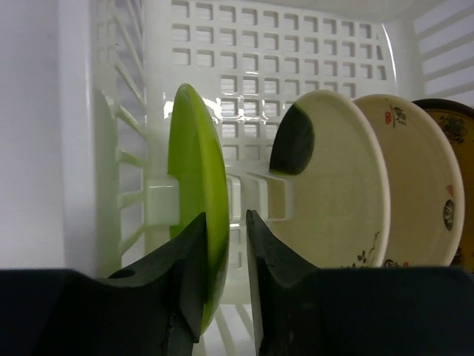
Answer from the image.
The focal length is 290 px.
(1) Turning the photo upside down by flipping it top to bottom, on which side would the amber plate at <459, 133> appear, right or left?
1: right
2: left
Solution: 1: right
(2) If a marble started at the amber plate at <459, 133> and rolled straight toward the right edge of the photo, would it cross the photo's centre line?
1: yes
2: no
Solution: 2: no
